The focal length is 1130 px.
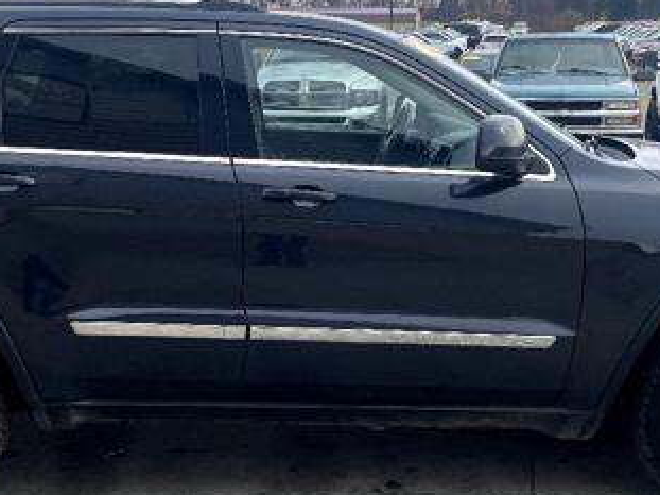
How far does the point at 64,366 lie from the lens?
12.7 ft

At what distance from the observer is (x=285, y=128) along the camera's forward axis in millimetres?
3932

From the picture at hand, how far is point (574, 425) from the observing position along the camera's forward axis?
13.2 ft

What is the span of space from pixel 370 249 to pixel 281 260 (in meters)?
0.30

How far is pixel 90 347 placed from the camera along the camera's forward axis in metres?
3.85

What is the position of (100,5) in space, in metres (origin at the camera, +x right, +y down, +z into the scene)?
(-0.81, -0.85, 3.97)

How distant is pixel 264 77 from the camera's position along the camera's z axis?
13.0 ft

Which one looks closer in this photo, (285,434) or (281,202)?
(281,202)

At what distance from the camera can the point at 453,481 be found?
4.45 m

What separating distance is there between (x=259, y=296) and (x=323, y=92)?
2.64 ft

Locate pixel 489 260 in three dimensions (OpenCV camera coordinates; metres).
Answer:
(0.53, 0.04, 3.84)

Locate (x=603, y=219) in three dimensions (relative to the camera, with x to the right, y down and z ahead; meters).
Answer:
(0.92, -0.09, 3.86)

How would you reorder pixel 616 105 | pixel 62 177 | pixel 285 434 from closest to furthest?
pixel 62 177 → pixel 285 434 → pixel 616 105

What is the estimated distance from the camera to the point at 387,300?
3845mm

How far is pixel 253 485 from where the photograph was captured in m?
4.38

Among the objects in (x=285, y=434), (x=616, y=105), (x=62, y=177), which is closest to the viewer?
(x=62, y=177)

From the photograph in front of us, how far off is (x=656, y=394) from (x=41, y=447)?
8.18ft

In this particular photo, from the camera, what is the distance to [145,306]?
383 centimetres

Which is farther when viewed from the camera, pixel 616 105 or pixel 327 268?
pixel 616 105

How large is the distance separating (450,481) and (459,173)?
1301 mm

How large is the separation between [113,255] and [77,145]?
1.30 ft

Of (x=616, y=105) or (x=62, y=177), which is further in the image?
(x=616, y=105)

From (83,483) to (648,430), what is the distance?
83.5 inches
